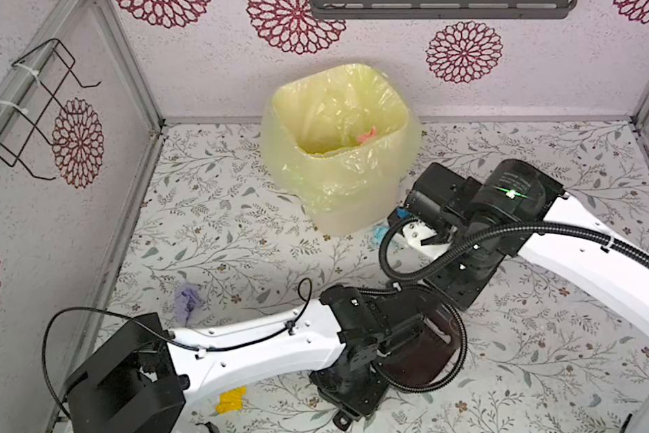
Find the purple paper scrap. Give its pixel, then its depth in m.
(188, 300), 0.929 m
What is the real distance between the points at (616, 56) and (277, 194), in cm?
81.2
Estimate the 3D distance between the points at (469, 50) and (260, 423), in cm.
84.3
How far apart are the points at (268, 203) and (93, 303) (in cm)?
38.1
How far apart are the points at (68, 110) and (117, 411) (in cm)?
69.4
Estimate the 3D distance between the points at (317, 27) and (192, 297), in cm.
59.4
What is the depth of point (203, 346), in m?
0.47
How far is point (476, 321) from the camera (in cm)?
92.3
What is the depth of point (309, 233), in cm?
104.2
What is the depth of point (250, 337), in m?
0.50
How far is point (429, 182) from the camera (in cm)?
55.1
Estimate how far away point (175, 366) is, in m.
0.44
